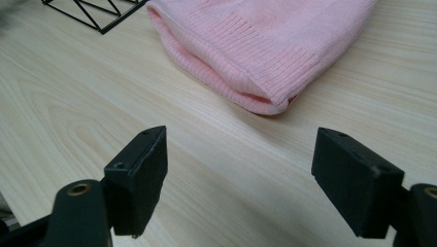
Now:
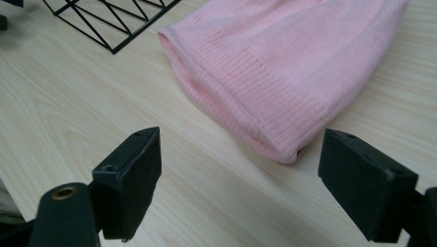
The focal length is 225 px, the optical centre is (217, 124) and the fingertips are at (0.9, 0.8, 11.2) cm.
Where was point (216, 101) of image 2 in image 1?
[206, 65]
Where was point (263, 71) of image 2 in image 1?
[252, 32]
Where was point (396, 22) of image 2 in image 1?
out of view
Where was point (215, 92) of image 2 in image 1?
[204, 51]
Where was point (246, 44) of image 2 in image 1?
[235, 8]
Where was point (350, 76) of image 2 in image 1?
[340, 25]
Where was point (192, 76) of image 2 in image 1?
[180, 43]
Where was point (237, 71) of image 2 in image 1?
[226, 32]
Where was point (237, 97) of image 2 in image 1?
[226, 54]
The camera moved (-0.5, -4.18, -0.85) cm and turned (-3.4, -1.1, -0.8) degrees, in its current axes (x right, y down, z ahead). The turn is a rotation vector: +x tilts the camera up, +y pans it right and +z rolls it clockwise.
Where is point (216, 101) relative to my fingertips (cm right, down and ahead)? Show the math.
Same point in image 1: (206, 65)
Lens distortion: small
With the camera's turn undone = (206, 65) rotated by (3.4, 1.1, 0.8) degrees = (211, 50)
Parallax in y = 50 - 101 = -51 px
Pixels from centre = 50 - 124 = -74 px
Depth = (focal length × move down - pixels from centre × move ahead) / parallax = (225 × (-4.18) - (-74) × (-0.85)) / (-51) = (-940.5 - 62.9) / (-51) = -1003.4 / (-51) = 19.7 cm
Right of the camera = (x - centre x) × depth / focal length = (216 - 217) × 19.7 / 225 = -0.1 cm
Down from the camera = (y - centre y) × depth / focal length = (101 - 124) × 19.7 / 225 = -2.0 cm
Offset = (right, down, depth) - fingertips = (-0.1, -2.0, 19.7) - (0.9, 0.8, 11.2) = (-1.0, -2.8, 8.5) cm
Would closing now pinch that exact spot? no
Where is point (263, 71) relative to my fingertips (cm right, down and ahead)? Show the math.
Same point in image 1: (252, 32)
Lens distortion: small
With the camera's turn undone = (252, 32) rotated by (3.4, 1.1, 0.8) degrees = (259, 16)
Parallax in y = 16 - 71 = -55 px
Pixels from centre = 16 - 124 = -108 px
Depth = (focal length × move down - pixels from centre × move ahead) / parallax = (225 × (-4.18) - (-108) × (-0.85)) / (-55) = (-940.5 - 91.8) / (-55) = -1032.3 / (-55) = 18.8 cm
Right of the camera = (x - centre x) × depth / focal length = (263 - 217) × 18.8 / 225 = 3.8 cm
Down from the camera = (y - centre y) × depth / focal length = (71 - 124) × 18.8 / 225 = -4.4 cm
Offset = (right, down, depth) - fingertips = (3.8, -4.4, 18.8) - (0.9, 0.8, 11.2) = (2.9, -5.2, 7.6) cm
Would closing now pinch that exact spot? no
